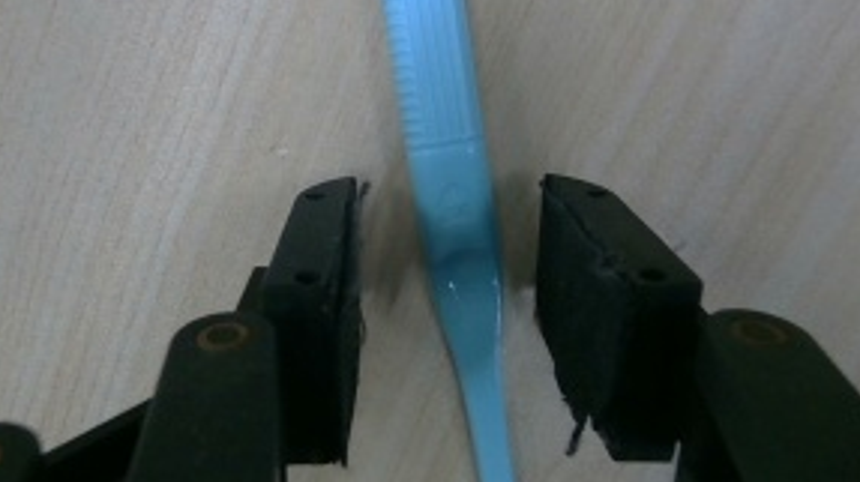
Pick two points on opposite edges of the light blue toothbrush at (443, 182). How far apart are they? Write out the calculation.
Actual span ≈ 1.3 cm
Endpoints: (415, 187), (489, 175)
Span in the image = √((489 - 415)² + (187 - 175)²) = 75 px
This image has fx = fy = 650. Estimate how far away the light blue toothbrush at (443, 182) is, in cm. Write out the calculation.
Depth = focal length × actual span / span in the image = 650 × 1.3 / 75 = 11.3 cm
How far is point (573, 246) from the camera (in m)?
0.082
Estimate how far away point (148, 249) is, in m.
0.115
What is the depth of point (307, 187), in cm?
11.3
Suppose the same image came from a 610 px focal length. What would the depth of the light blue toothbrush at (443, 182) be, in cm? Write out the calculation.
Depth = focal length × actual span / span in the image = 610 × 1.3 / 75 = 10.6 cm
